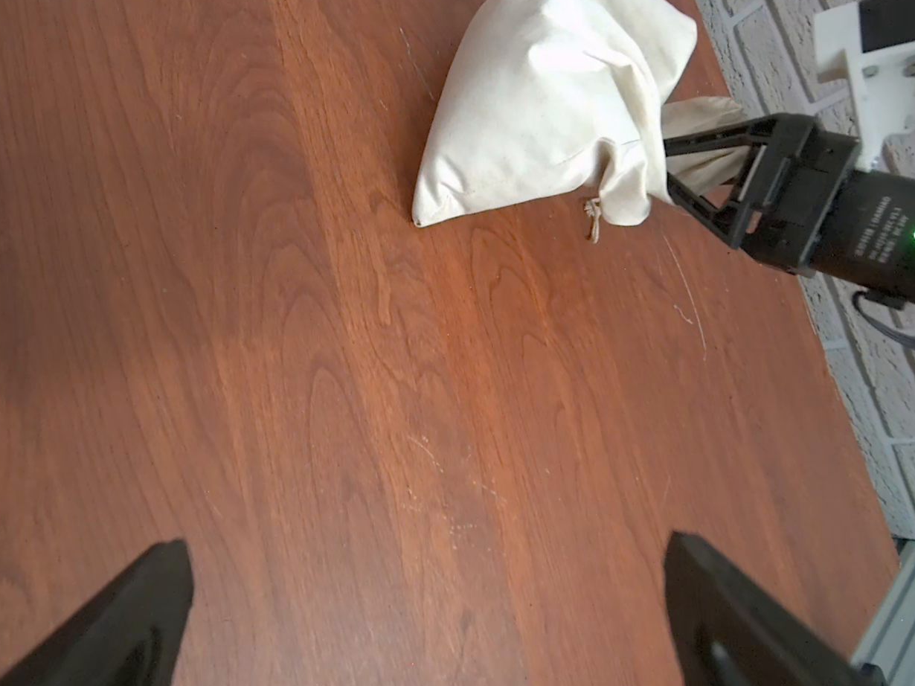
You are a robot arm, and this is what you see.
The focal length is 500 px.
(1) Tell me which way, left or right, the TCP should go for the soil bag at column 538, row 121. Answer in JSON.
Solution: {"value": "right"}
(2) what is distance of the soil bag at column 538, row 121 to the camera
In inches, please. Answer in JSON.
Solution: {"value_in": 10.8}
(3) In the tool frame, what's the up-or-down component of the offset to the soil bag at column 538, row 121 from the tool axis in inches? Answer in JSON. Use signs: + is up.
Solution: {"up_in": 1.3}
